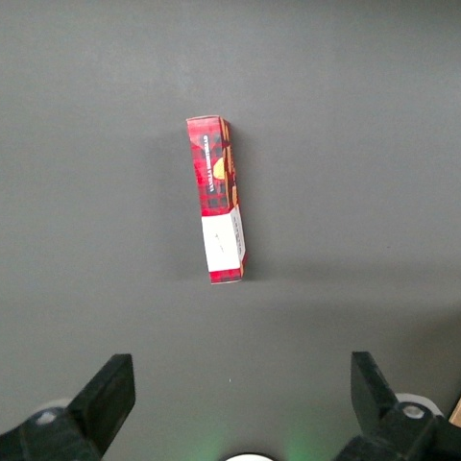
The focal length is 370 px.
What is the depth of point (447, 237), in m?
0.585
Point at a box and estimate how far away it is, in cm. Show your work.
Pixel: (219, 198)
Opposite edges: (206, 116), (231, 281)
Span in the image = √((231 - 206)² + (281 - 116)²) = 167 px
True span ≈ 21.0 cm
Depth = focal length × true span / span in the image = 370 × 21.0 / 167 = 46.5 cm
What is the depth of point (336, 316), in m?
0.611
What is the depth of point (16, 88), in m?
0.532
